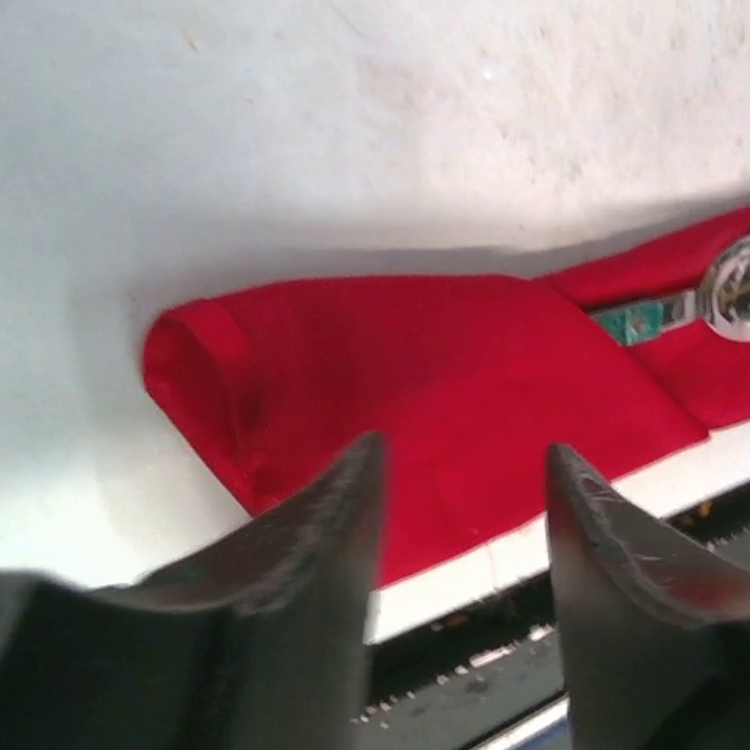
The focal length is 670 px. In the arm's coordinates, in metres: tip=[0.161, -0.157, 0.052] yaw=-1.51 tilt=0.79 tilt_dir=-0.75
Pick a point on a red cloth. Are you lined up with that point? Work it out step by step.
Red cloth: pixel (466, 363)
Where the gripper would land if lowered straight down: (411, 422)
Offset right in the picture ≈ 0.018 m
Offset up in the picture ≈ 0.012 m
Picture right, in the arm's axes = (cos(yaw), sin(yaw)) = (cos(-1.51), sin(-1.51)) = (0.061, -0.998)
Picture up, in the arm's axes = (-sin(yaw), cos(yaw)) = (0.998, 0.061)
Move = offset right · picture right + offset up · picture up = 0.018 · (0.061, -0.998) + 0.012 · (0.998, 0.061) = (0.013, -0.017) m
Target = tip + move = (0.161, -0.157) + (0.013, -0.017) = (0.174, -0.174) m
Length of the move = √(0.013² + (-0.017)²) = 0.021 m
Lined up (within 0.02 m)? 0.021 ≥ 0.02, so no
